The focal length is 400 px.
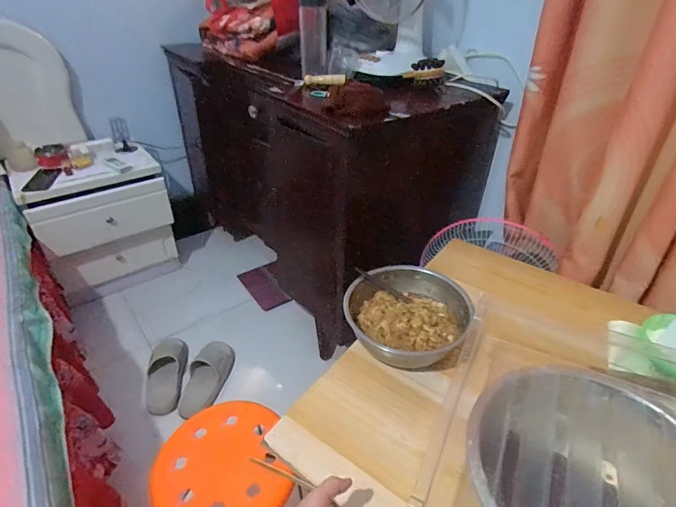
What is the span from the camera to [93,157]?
1481mm

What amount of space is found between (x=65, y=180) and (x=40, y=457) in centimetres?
99.6

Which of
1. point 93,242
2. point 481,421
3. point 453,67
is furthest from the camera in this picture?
point 93,242

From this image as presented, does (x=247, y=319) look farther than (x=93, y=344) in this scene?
Yes

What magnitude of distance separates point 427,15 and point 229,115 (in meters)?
0.783

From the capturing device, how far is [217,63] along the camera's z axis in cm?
146.2

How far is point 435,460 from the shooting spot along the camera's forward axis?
1.415 feet

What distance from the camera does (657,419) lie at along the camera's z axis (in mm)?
506

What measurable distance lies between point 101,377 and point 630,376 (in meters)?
1.344

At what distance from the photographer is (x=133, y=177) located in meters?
1.459

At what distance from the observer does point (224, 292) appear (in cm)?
184.3

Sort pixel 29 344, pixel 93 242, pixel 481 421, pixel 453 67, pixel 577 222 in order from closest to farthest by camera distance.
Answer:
pixel 481 421 → pixel 29 344 → pixel 577 222 → pixel 453 67 → pixel 93 242

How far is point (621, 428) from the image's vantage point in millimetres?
497

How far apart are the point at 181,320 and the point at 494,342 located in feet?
4.445

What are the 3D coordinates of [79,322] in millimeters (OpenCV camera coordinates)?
(-995, 265, 1558)

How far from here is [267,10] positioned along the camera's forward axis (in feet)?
4.298

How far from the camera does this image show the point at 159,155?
1.827 metres

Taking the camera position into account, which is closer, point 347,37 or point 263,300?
point 347,37

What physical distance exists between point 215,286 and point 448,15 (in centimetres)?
138.7

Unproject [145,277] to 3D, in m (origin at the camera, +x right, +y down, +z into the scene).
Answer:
(-0.791, 0.098, 1.663)

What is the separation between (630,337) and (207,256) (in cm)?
153.4

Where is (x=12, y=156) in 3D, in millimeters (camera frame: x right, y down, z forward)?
(-1070, -319, 1329)

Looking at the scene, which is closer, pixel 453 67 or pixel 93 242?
pixel 453 67
